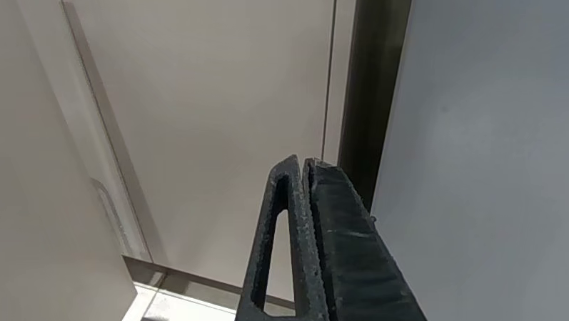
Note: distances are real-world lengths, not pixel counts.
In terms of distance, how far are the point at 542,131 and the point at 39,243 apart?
48.7 cm

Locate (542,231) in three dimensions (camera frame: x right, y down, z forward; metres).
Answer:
(0.232, 0.064, 0.414)

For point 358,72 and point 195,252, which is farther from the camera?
point 195,252

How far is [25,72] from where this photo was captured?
42.5cm

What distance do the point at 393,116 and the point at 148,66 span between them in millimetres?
244

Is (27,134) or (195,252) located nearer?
(27,134)

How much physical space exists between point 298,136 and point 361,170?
6.9 cm

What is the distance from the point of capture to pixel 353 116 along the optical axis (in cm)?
41.3

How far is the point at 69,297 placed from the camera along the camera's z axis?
0.537 m

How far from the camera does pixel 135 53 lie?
17.98 inches

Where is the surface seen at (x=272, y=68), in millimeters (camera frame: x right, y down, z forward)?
(-11, -79, 408)

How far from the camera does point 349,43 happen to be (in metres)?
0.370

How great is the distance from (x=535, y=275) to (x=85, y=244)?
492 millimetres

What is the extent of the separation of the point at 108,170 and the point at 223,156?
187mm

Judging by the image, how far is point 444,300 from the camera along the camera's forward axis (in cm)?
51.4

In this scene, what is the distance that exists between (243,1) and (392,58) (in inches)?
5.05

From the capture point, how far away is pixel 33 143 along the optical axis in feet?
1.451

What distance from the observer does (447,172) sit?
41.4 cm

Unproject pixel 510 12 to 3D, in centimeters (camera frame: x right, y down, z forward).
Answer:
(15.2, -9.9, 32.0)

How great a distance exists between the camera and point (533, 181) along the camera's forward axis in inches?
15.28

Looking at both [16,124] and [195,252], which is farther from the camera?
[195,252]
